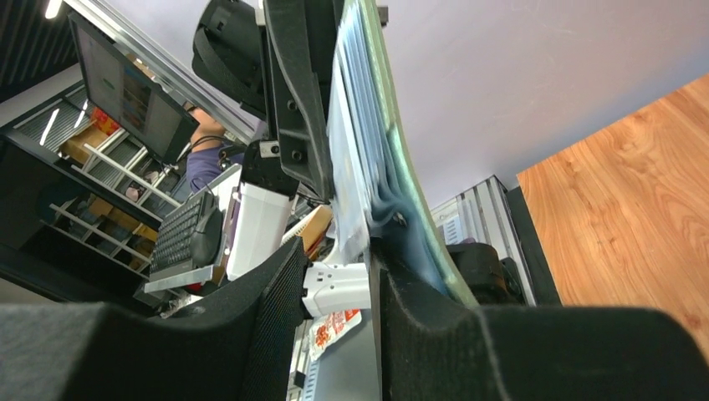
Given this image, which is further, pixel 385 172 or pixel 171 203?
pixel 171 203

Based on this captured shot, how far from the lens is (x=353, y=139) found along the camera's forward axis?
119 millimetres

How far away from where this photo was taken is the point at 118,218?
4.059 m

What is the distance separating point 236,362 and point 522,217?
647mm

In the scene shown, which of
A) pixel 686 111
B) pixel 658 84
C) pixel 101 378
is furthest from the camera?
pixel 658 84

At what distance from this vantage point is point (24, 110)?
11.916 feet

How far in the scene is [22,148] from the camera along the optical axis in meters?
3.651

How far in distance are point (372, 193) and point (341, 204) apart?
0.127 ft

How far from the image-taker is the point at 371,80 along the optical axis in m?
0.111

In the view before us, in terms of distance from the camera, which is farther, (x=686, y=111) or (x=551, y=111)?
(x=551, y=111)

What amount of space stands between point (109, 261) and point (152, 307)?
27.58 inches

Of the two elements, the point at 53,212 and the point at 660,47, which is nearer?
the point at 660,47

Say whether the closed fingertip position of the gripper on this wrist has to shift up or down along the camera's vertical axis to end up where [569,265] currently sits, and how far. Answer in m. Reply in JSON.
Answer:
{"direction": "down", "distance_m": 0.074}

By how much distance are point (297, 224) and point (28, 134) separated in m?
4.182

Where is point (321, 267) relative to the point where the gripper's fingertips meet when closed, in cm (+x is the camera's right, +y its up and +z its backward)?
(-3.5, -7.7, -35.1)

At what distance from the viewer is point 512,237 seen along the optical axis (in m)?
0.601

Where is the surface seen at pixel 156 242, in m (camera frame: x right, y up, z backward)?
(-0.451, -0.103, -0.829)

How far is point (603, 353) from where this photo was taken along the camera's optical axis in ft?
0.102

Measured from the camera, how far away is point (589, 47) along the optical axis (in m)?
0.550

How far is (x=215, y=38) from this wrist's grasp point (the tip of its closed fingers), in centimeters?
20.5

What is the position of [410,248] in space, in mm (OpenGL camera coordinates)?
(19, -16, -113)

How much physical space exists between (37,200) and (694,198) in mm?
5004

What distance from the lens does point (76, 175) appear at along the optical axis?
380.2 cm

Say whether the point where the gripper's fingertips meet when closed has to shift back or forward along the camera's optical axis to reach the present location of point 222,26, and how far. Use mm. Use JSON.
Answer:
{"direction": "forward", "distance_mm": 116}

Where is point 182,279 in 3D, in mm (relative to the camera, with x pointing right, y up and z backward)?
(-295, -142, -626)

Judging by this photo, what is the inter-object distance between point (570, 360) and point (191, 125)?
59.3 cm

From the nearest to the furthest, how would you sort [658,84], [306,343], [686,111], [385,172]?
[385,172], [686,111], [658,84], [306,343]
